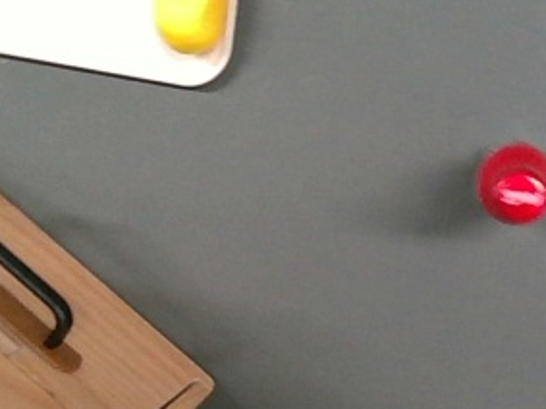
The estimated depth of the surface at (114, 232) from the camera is 66.9 cm.
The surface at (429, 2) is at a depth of 57.6 cm.
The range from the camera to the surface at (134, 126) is 65.2 cm.
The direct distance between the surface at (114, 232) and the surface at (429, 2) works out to 32.4 cm.
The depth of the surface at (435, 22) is 57.7 cm.
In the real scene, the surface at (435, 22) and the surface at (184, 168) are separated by 23.6 cm, point to point.
